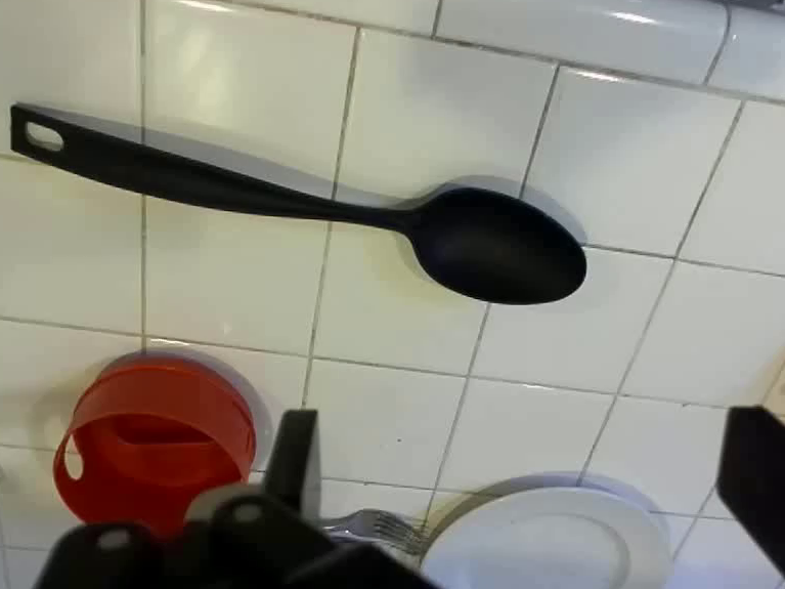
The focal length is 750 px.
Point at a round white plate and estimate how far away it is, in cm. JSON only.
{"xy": [549, 547], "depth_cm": 61.7}
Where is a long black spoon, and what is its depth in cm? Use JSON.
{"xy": [256, 198], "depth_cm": 41.2}
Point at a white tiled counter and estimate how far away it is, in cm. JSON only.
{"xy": [226, 277], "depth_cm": 47.7}
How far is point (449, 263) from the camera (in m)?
0.454
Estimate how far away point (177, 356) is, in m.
0.511
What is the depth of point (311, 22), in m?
0.395
